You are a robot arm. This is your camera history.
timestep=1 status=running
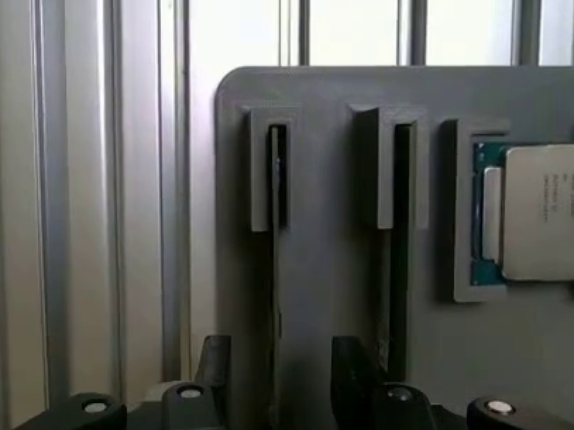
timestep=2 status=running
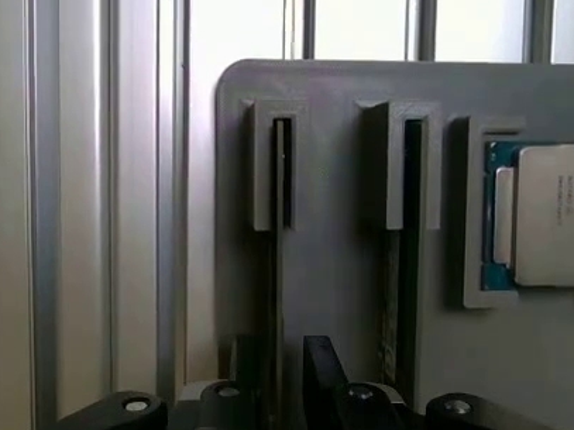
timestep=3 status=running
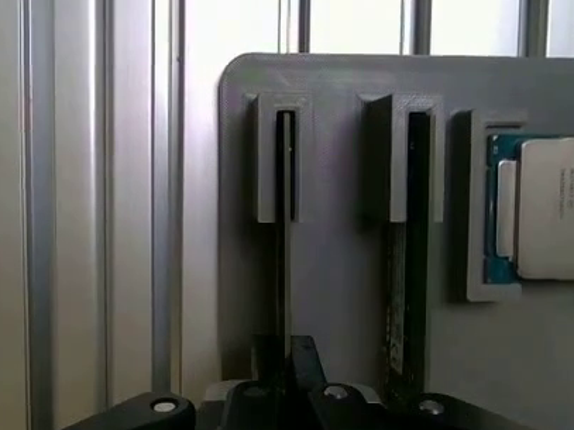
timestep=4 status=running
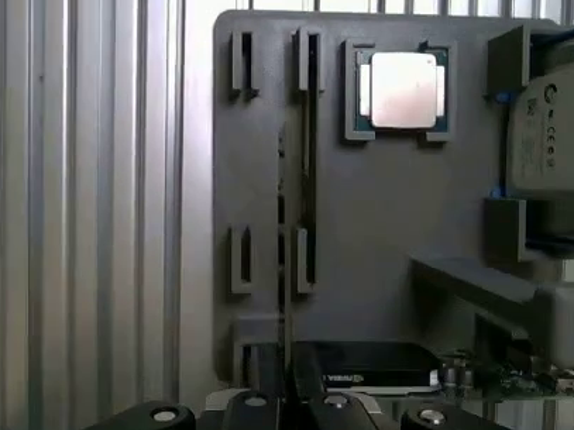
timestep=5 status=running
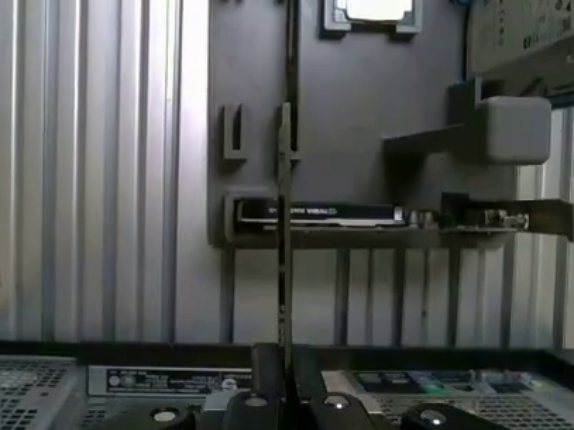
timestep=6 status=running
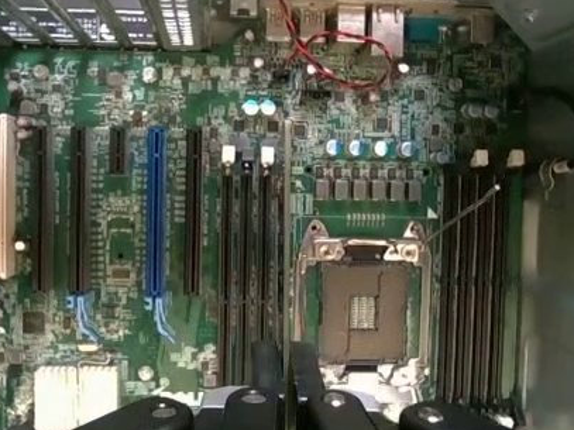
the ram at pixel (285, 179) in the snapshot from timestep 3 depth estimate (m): 0.145
